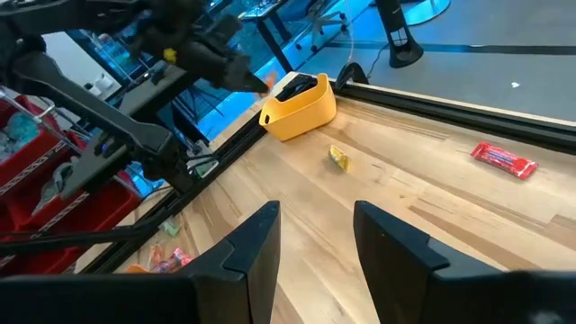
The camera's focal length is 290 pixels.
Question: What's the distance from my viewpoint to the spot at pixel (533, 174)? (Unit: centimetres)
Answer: 30.4cm

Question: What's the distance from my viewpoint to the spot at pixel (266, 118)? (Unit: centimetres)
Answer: 61.3cm

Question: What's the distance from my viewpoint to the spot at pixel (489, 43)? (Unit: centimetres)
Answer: 183.4cm

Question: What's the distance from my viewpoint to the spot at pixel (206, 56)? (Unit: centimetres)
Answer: 42.7cm

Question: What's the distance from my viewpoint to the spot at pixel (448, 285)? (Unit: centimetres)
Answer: 5.4cm

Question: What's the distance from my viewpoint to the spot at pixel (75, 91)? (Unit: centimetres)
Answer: 51.8cm

